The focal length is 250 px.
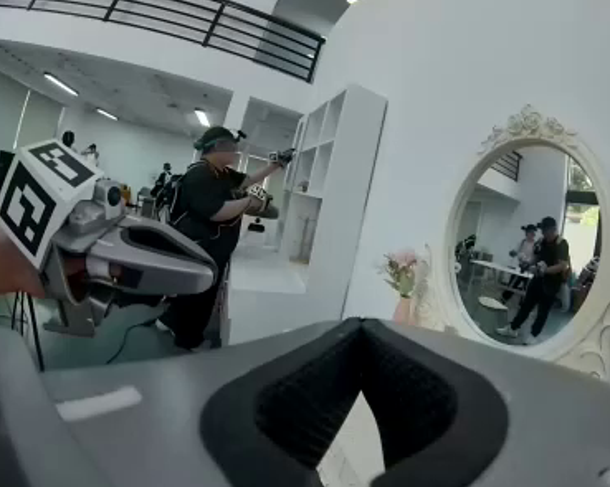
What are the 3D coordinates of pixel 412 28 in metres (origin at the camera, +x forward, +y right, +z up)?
(0.985, 0.545, 1.189)

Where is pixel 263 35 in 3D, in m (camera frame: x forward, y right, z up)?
(2.705, -0.693, 2.716)

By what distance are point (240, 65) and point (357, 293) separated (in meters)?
3.078

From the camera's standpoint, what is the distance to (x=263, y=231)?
2.512m

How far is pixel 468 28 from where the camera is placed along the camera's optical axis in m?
0.615

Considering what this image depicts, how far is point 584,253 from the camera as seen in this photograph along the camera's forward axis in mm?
345

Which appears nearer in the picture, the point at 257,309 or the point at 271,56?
the point at 257,309

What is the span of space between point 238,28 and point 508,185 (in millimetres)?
3678

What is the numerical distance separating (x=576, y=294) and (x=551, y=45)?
26.92 inches

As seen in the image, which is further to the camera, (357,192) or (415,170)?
(357,192)

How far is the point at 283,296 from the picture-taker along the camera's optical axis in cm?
127.4

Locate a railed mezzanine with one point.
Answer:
[147,7]

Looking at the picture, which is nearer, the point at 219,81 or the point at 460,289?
the point at 460,289

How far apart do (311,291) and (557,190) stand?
1129 millimetres

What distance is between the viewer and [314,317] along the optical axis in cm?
134.8

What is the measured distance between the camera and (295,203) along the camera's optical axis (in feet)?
6.208

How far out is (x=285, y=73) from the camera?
2.865 metres

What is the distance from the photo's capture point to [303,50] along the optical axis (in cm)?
288.2
